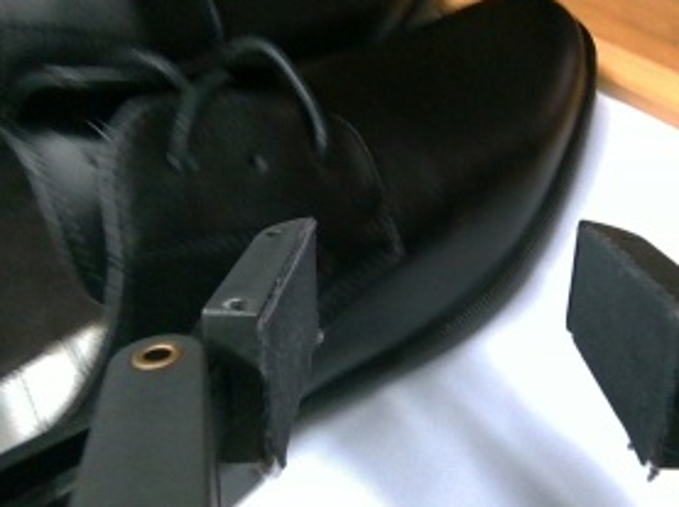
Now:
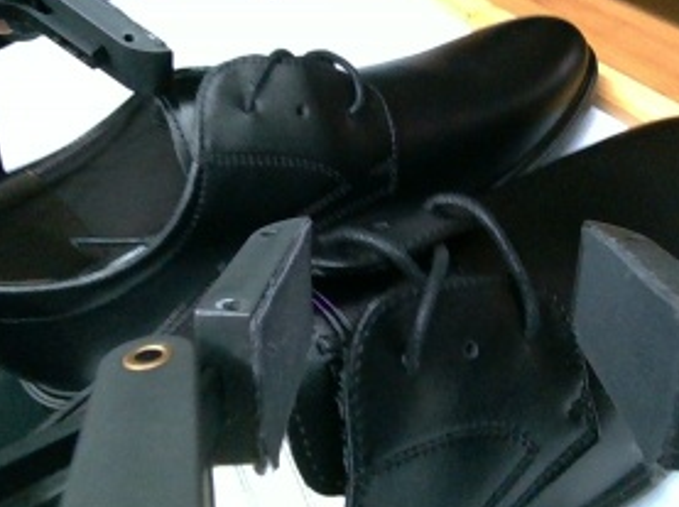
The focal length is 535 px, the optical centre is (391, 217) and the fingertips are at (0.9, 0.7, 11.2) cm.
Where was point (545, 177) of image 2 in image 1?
[364, 48]
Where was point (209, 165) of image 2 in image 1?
[4, 40]
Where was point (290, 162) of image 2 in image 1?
[102, 42]
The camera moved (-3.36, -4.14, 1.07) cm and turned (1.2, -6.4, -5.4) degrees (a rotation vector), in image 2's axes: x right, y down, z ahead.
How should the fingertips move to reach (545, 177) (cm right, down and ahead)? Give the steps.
Match in image 1: (364, 48)
Lens distortion: small
With the camera's turn undone = (364, 48) rotated by (-1.2, 6.4, 5.4) degrees = (439, 61)
Disparity in y = 61 − 177 = -116 px
Pixels from centre = 61 − 217 = -156 px
Depth = (focal length × move down − pixels from centre × move ahead) ÷ disparity = (535 × (-4.14) − (-156) × 1.07) ÷ (-116) = (-2214.9 − (-166.92)) ÷ (-116) = -2047.98 ÷ (-116) = 17.7 cm
Right of the camera = (x − centre x) × depth ÷ focal length = (545 − 391) × 17.7 ÷ 535 = 5.1 cm
Down from the camera = (y − centre y) × depth ÷ focal length = (177 − 217) × 17.7 ÷ 535 = -1.3 cm
Offset = (right, down, depth) − fingertips = (5.1, -1.3, 17.7) − (0.9, 0.7, 11.2) = (4.2, -2.0, 6.5) cm
Is that point where the fingertips would close? no
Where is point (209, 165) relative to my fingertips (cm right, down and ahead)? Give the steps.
Match in image 1: (4, 40)
Lens distortion: small
With the camera's turn undone = (4, 40) rotated by (-1.2, 6.4, 5.4) degrees = (107, 34)
Disparity in y = 34 − 165 = -131 px
Pixels from centre = 34 − 217 = -183 px
Depth = (focal length × move down − pixels from centre × move ahead) ÷ disparity = (535 × (-4.14) − (-183) × 1.07) ÷ (-131) = (-2214.9 − (-195.81)) ÷ (-131) = -2019.09 ÷ (-131) = 15.4 cm
Right of the camera = (x − centre x) × depth ÷ focal length = (209 − 391) × 15.4 ÷ 535 = -5.2 cm
Down from the camera = (y − centre y) × depth ÷ focal length = (165 − 217) × 15.4 ÷ 535 = -1.5 cm
Offset = (right, down, depth) − fingertips = (-5.2, -1.5, 15.4) − (0.9, 0.7, 11.2) = (-6.1, -2.2, 4.2) cm
Is that point where the fingertips would close? no
